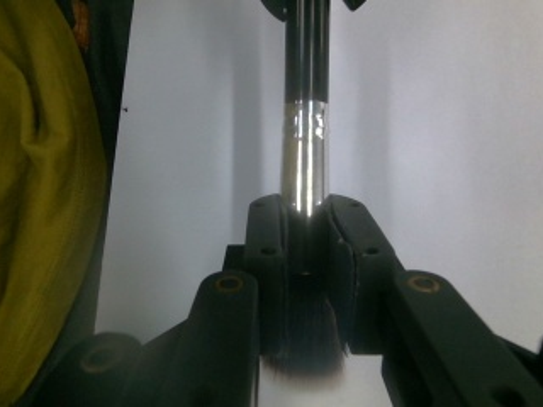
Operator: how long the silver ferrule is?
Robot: Measured along its longest side, the silver ferrule is about 2.6 cm.
